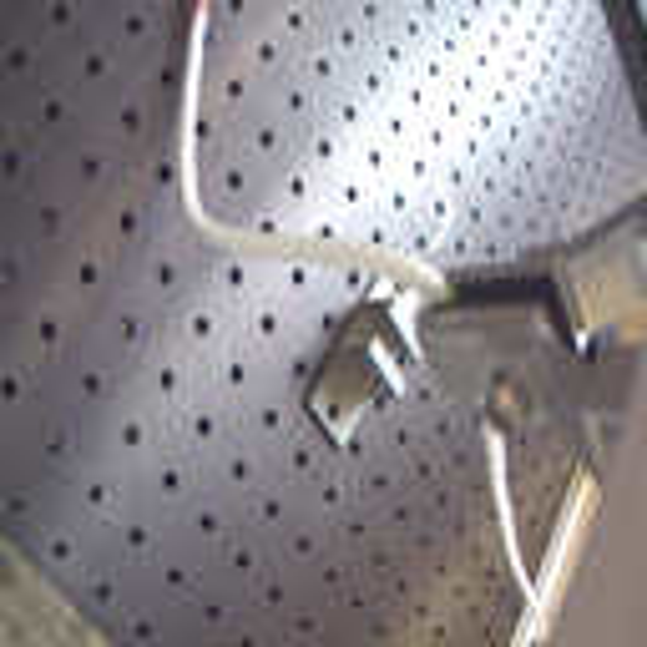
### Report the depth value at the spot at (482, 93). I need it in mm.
roughly 353 mm

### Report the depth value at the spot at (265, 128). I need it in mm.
roughly 261 mm

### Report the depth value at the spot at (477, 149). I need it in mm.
roughly 350 mm

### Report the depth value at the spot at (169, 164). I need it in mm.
roughly 233 mm

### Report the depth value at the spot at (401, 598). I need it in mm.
roughly 316 mm

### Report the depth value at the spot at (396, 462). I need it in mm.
roughly 311 mm

